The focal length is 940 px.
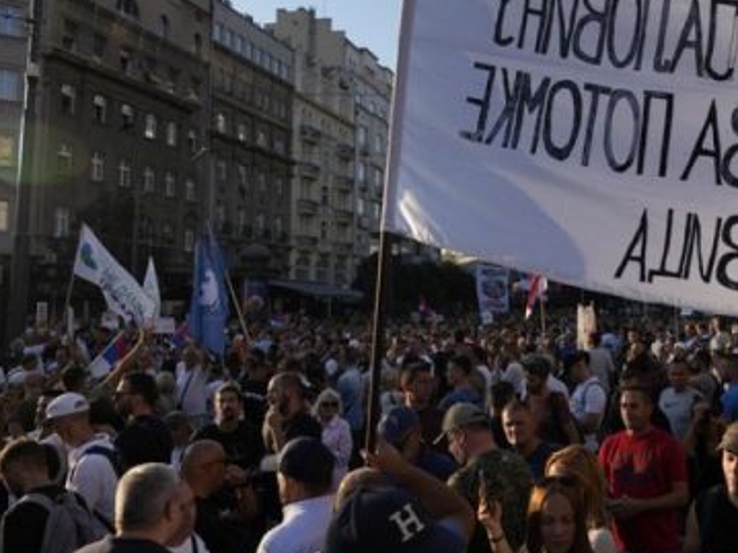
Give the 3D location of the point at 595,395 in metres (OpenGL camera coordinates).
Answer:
(2.31, -1.22, -9.42)

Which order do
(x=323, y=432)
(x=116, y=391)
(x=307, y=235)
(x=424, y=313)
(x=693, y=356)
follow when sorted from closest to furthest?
(x=323, y=432) < (x=116, y=391) < (x=693, y=356) < (x=424, y=313) < (x=307, y=235)

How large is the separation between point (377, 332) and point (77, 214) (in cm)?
5126

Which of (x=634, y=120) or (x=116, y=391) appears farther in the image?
(x=116, y=391)

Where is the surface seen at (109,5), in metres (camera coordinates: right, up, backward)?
(-14.27, 15.34, -55.67)

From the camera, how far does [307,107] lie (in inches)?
3149

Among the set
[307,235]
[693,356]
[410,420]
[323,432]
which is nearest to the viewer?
[410,420]

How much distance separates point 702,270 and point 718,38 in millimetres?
1094

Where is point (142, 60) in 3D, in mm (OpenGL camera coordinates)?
(-13056, 12819, -58256)

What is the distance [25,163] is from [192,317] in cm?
375

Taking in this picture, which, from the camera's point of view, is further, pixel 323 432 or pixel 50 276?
pixel 50 276

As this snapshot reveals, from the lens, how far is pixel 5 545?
4770 millimetres

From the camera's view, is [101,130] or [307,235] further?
[307,235]

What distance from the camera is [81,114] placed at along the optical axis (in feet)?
174

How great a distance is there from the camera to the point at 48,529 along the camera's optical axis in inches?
191

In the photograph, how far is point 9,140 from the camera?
1965 inches

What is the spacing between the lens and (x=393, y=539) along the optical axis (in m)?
2.44

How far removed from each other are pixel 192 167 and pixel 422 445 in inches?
2272

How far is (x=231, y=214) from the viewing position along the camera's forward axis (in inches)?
2648

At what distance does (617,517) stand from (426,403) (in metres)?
3.62

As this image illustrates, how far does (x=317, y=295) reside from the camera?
6009 centimetres

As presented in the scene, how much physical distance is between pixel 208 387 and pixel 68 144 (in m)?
43.2

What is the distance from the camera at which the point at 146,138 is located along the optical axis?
192ft
